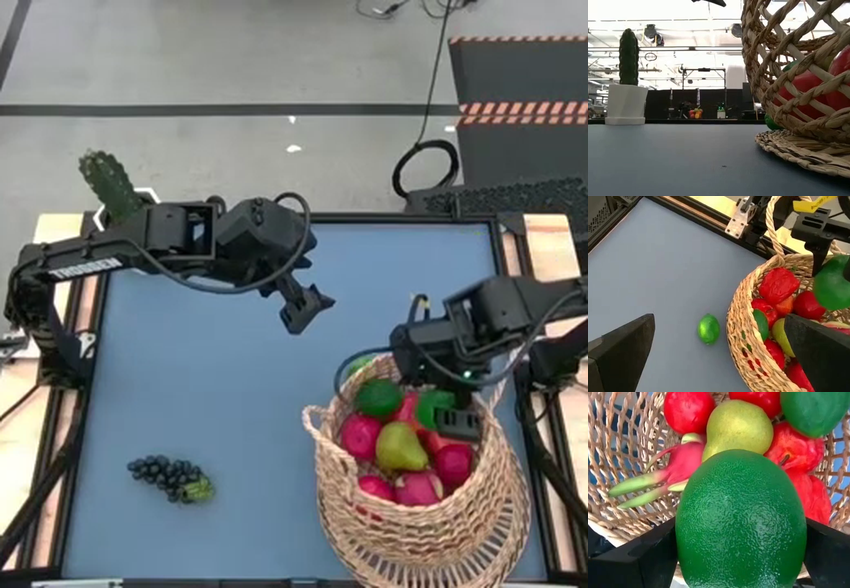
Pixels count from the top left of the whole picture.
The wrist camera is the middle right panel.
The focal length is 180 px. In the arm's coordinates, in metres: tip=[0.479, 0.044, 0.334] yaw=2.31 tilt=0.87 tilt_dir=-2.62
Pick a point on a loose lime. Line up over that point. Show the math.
Loose lime: at (709, 328)
Going straight down, the gripper lands at: (670, 372)
Gap right in the picture ≈ 0.076 m
Gap up in the picture ≈ 0.086 m
Picture right, in the arm's axes = (cos(yaw), sin(yaw)) = (cos(2.31), sin(2.31)) = (-0.674, 0.739)
Picture up, in the arm's axes = (-sin(yaw), cos(yaw)) = (-0.739, -0.674)
Move = gap right * picture right + gap up * picture up = 0.076 * (-0.674, 0.739) + 0.086 * (-0.739, -0.674) = (-0.115, -0.002) m
New position = tip + move = (0.479, 0.044) + (-0.115, -0.002) = (0.364, 0.042) m
Length of the move = sqrt((-0.115)^2 + (-0.002)^2) = 0.115 m
Lined up before the move (within 0.02 m)? 0.115 >= 0.02, so no
